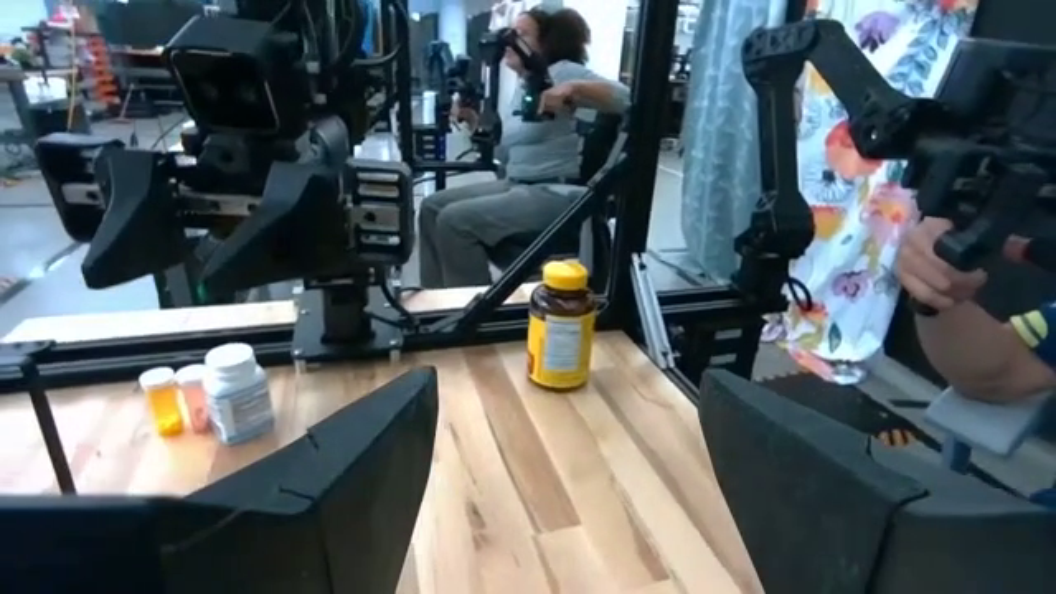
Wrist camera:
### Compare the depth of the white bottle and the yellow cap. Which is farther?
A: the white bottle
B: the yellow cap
B

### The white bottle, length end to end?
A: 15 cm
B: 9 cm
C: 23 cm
B

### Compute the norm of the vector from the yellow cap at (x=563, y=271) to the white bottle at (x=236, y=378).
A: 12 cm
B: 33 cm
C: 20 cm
B

